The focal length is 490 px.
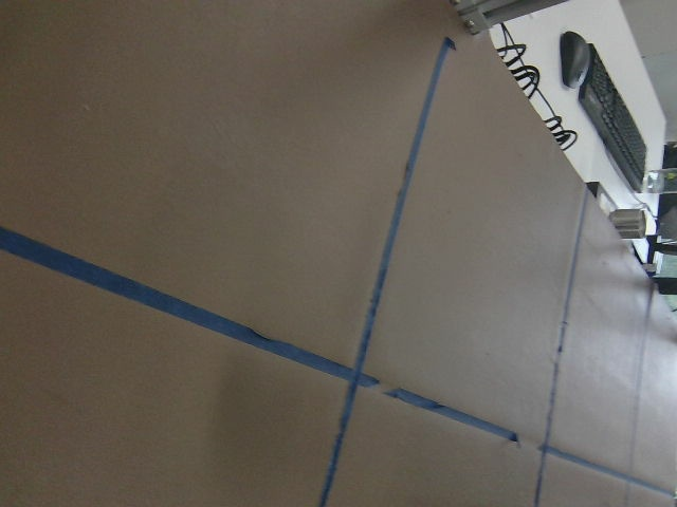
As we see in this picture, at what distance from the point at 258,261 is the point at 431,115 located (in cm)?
24.5

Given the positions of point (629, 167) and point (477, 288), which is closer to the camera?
point (477, 288)

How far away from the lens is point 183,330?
11.83 inches

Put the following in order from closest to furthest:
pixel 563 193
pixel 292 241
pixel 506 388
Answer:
pixel 292 241 < pixel 506 388 < pixel 563 193

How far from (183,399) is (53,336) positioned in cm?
8.5

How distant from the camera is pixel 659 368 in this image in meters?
1.09

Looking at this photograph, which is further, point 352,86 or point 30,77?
point 352,86

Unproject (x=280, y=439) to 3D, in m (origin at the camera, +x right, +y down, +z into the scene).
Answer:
(-0.042, 0.132, 0.352)

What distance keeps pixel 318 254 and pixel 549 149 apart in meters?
0.45

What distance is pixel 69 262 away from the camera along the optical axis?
0.26 metres

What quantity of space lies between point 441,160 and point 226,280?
0.27 meters

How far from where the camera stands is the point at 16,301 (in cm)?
24.0

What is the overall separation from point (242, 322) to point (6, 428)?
140mm

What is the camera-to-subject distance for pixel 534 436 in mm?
642

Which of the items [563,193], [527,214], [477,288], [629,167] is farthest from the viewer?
[629,167]

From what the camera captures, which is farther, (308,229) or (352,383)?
(352,383)

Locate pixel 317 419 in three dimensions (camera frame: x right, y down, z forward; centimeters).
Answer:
(-1.6, 12.5, 37.7)

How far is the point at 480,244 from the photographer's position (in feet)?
1.79

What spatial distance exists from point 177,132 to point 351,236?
0.16 m

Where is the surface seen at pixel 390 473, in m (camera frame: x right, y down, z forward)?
(0.046, 0.193, 0.436)

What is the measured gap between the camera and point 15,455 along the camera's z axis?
0.787ft

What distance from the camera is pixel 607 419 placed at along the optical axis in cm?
84.4

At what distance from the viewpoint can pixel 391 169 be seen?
43.7 cm
